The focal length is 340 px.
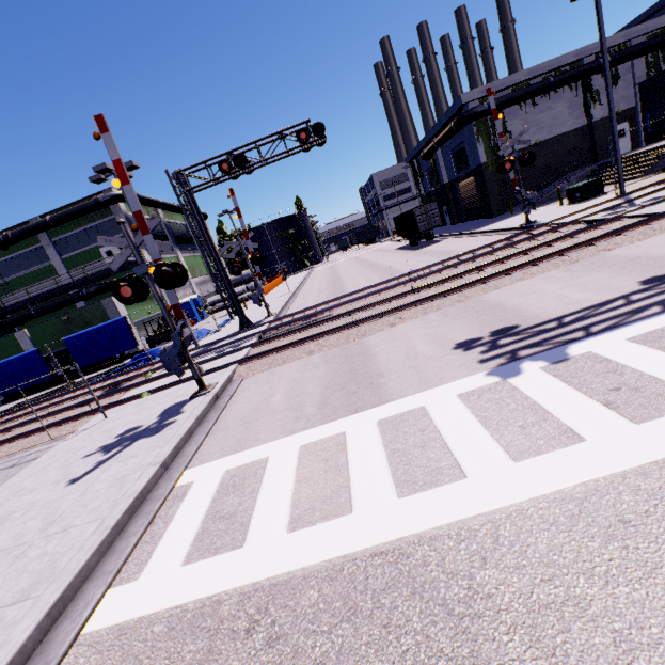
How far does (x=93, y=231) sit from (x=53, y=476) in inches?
1359

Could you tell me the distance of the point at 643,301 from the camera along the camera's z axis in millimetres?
6496

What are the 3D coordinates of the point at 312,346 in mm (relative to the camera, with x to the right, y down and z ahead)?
(-679, 473, 11431)

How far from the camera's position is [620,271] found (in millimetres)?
8377

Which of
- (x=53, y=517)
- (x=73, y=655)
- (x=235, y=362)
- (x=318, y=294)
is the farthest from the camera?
(x=318, y=294)

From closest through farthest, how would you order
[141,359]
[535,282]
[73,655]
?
[73,655]
[535,282]
[141,359]

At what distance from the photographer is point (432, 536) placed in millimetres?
3365

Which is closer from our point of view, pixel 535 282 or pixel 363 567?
pixel 363 567

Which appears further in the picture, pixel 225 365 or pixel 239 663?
pixel 225 365

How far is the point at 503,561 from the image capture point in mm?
2901

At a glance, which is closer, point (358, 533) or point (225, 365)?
point (358, 533)

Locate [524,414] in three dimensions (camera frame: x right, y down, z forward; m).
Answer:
(2.61, 1.12, 4.61)

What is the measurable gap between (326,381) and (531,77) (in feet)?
114

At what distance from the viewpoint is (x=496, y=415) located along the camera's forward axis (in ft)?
15.7

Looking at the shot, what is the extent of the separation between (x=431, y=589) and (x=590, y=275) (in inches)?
359

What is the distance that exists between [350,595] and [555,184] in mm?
34794

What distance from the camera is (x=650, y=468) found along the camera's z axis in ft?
10.6

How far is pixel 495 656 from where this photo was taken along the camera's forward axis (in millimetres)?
2327

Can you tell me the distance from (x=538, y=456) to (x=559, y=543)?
3.69 feet

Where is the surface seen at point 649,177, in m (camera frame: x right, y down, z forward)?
(20.23, -9.86, 21.76)

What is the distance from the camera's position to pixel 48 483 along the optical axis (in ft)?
25.1

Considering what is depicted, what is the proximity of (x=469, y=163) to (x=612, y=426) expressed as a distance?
1430 inches

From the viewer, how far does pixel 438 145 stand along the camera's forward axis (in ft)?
117
